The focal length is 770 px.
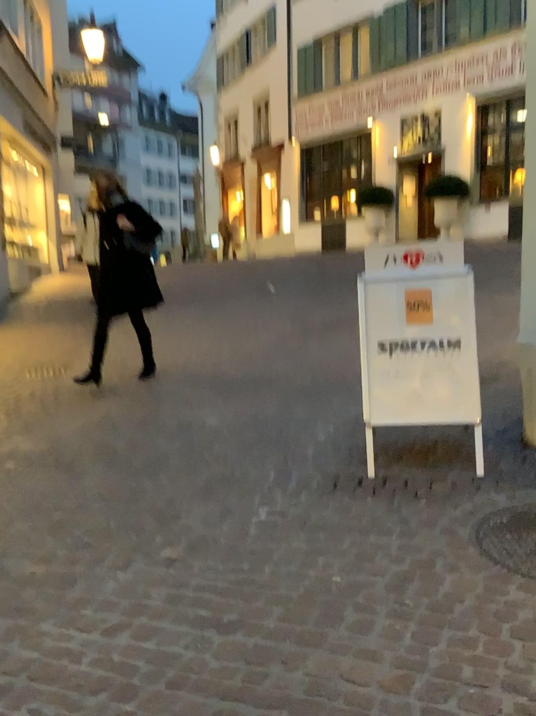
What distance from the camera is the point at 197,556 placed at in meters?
2.93

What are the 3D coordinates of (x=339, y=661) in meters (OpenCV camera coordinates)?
(0.20, 0.85, 2.17)

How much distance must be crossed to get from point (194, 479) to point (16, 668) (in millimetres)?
1601

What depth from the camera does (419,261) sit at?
3.75 meters

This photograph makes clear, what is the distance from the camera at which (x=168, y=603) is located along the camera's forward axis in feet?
8.44

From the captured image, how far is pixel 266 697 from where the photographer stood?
2.03 meters

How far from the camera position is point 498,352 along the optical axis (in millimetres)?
3970

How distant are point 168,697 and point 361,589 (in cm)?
79

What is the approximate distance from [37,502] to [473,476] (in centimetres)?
204

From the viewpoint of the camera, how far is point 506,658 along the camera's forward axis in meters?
2.15

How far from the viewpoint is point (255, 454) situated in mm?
4087

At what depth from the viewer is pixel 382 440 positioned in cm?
392

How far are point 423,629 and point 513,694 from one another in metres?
0.37

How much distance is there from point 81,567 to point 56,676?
0.73 meters

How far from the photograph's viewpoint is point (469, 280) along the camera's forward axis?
3.76 meters

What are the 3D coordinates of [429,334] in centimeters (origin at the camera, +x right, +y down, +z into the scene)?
(77, -11, 371)

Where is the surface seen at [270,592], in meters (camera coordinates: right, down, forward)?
(0.01, 0.79, 2.60)
